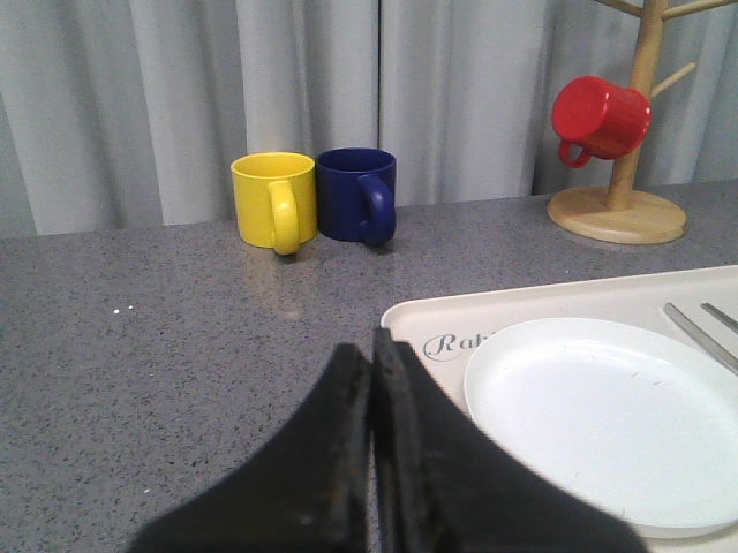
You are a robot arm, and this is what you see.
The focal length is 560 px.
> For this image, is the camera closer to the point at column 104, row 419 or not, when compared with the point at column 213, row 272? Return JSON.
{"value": true}
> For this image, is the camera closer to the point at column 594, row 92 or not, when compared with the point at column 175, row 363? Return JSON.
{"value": false}
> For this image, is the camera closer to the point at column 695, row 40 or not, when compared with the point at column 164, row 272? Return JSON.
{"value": false}
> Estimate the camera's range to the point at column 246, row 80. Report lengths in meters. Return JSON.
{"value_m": 0.609}
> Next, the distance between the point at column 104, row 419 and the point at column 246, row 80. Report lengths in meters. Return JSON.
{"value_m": 0.379}
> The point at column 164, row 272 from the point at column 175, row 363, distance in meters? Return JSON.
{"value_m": 0.156}
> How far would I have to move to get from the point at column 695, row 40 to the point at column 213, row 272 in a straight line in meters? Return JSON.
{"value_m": 0.616}
